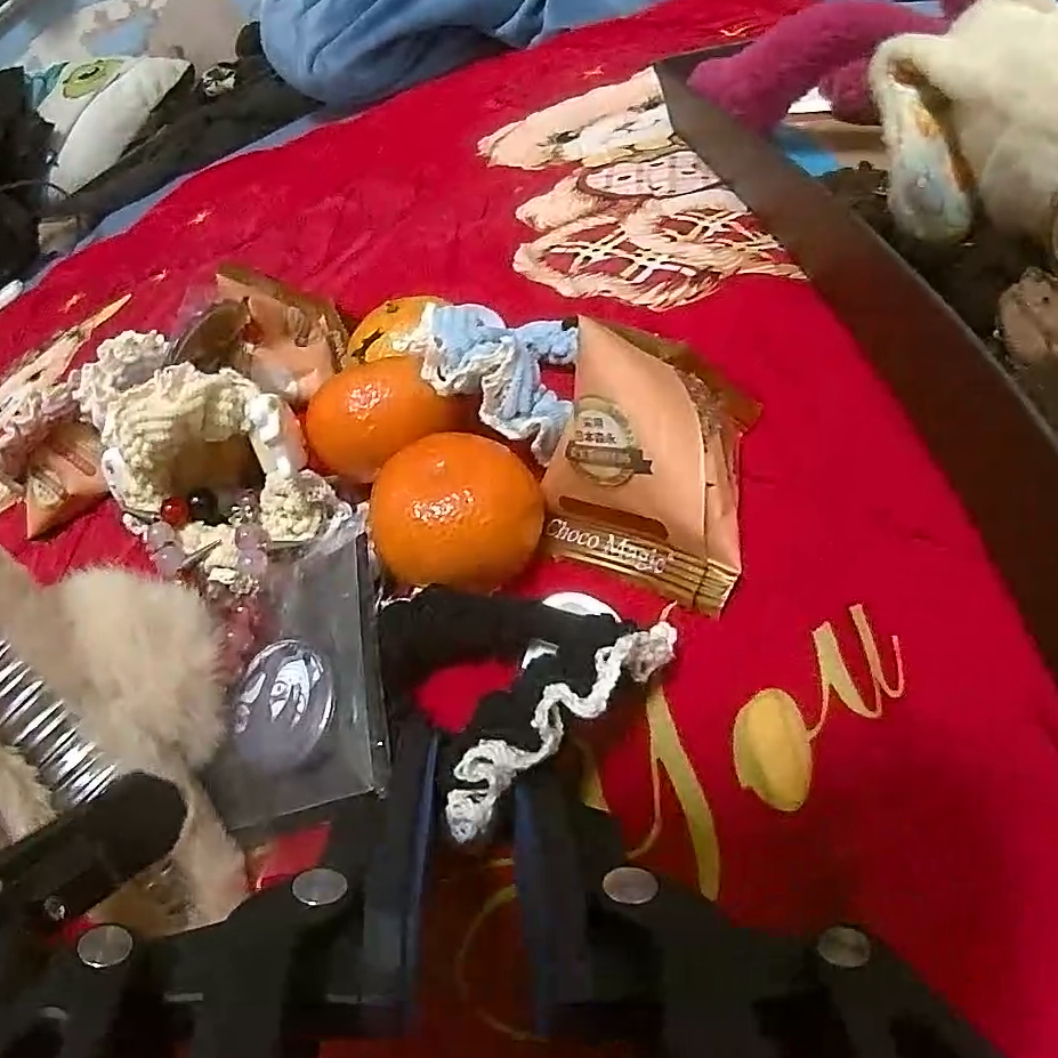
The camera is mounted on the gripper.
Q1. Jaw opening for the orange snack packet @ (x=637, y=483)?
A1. 3.7 cm.

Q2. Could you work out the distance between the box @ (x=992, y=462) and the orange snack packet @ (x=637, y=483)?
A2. 7.2 cm.

